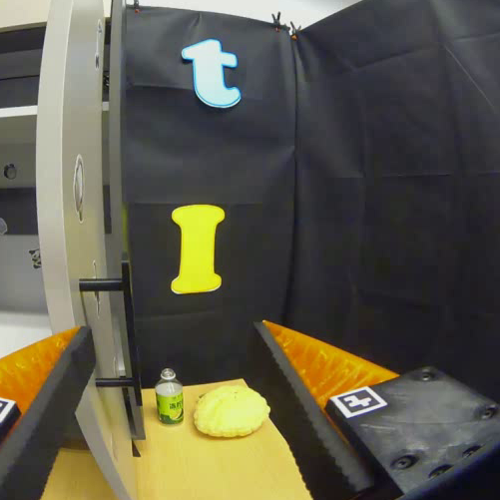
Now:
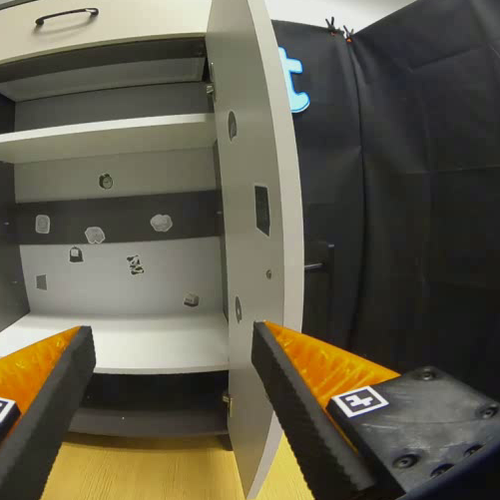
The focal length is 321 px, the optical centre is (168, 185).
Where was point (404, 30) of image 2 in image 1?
[353, 27]
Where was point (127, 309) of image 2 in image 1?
[28, 304]
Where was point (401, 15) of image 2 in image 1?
[352, 12]
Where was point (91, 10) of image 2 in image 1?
out of view
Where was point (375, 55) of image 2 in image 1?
[319, 52]
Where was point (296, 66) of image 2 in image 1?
[231, 60]
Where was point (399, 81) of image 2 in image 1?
[341, 79]
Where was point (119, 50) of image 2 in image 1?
[12, 38]
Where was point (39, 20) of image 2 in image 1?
out of view
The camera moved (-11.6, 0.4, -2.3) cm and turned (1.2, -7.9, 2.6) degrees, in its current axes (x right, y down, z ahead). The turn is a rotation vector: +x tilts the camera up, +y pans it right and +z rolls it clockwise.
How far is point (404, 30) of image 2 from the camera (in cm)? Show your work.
In image 1: (353, 27)
Lens distortion: too large to triangulate
Estimated depth ≈ 68.9 cm
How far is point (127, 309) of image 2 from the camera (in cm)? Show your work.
In image 1: (28, 304)
Lens distortion: too large to triangulate
Estimated depth ≈ 68.8 cm
